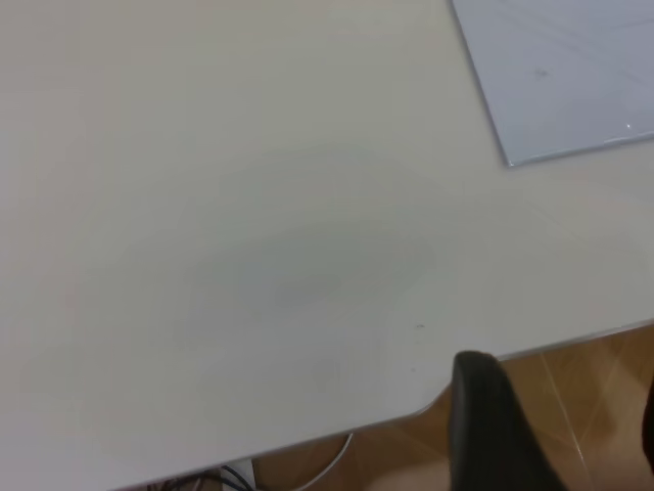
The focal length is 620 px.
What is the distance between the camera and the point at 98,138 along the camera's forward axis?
1.796 feet

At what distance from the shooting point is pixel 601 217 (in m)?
0.50

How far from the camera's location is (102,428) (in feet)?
1.50

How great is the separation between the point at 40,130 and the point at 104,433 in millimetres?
273

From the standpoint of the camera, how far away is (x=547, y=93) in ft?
1.78

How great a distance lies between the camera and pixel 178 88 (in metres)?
0.56

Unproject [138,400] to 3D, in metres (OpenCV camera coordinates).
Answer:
(-0.143, 0.108, 0.462)

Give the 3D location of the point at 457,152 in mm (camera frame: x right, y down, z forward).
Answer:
(104, -84, 527)

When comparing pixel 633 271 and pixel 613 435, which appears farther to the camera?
pixel 613 435

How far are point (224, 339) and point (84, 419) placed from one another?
114 millimetres

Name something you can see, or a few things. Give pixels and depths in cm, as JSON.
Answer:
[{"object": "bag", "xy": [573, 72], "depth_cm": 55.0}]

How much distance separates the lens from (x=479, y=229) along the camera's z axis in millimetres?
501

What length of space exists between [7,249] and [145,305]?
0.13 meters

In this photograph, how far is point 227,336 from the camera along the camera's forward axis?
477 mm

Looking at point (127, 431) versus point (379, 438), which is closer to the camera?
point (127, 431)

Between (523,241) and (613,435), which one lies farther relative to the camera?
(613,435)

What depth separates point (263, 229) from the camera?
0.51 metres

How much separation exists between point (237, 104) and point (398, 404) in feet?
0.96
